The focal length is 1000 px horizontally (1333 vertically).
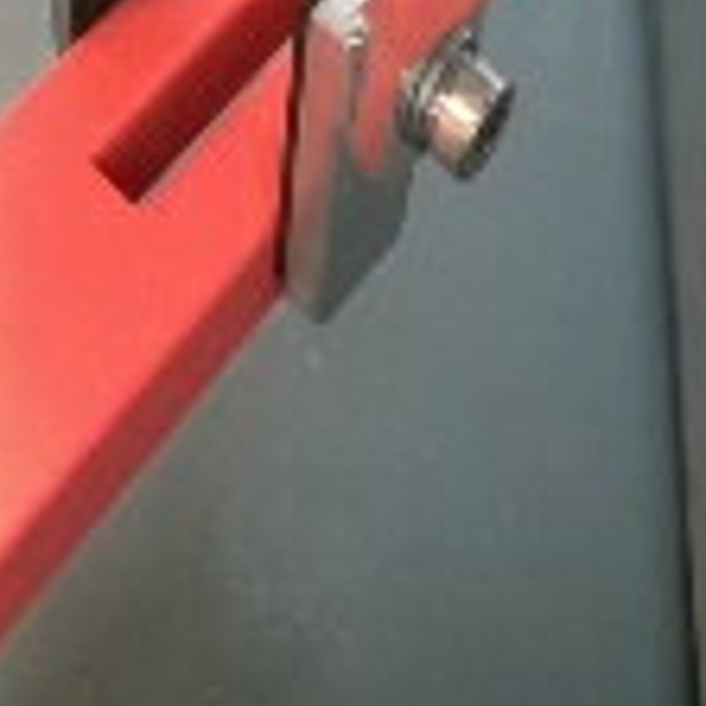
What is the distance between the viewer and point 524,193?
0.28 metres

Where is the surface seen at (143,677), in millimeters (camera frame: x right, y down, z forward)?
(-45, 53, 211)

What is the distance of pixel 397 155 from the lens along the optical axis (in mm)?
127

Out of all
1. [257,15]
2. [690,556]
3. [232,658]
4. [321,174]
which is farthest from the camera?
[690,556]

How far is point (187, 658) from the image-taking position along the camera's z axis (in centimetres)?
21.5

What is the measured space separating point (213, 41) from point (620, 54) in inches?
7.64

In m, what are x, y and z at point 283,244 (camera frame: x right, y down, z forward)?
(-0.010, -0.011, 0.136)

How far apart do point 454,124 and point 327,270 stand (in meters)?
0.03

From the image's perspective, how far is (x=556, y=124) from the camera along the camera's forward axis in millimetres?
298

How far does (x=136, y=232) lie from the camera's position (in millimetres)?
131

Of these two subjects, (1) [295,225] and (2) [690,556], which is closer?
(1) [295,225]

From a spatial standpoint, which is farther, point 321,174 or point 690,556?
point 690,556

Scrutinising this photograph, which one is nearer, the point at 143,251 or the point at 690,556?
the point at 143,251

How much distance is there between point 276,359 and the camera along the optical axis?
0.25 m

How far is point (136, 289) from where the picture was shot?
0.419ft

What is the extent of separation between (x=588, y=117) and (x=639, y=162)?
0.02 m

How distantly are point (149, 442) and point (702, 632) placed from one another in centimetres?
14.6

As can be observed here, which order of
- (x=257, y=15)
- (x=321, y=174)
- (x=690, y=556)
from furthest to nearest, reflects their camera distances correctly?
1. (x=690, y=556)
2. (x=257, y=15)
3. (x=321, y=174)

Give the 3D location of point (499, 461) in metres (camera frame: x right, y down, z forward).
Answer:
(0.034, 0.019, 0.249)

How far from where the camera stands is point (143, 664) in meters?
0.21

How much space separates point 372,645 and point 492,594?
30 mm

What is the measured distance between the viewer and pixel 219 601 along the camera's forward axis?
0.727 feet
